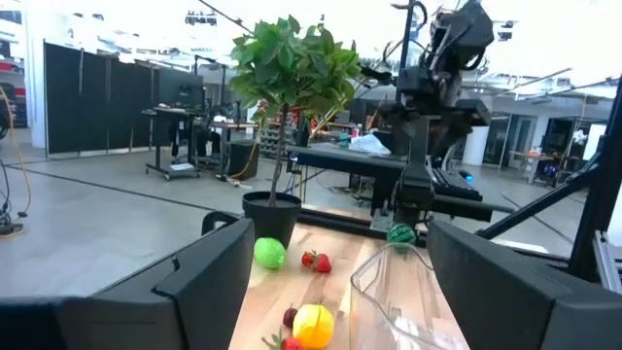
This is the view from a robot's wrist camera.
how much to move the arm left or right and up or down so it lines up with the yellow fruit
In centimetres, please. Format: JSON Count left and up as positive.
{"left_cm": 1.0, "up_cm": -23.1}
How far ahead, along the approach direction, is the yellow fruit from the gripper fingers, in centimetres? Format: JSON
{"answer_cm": 19.5}
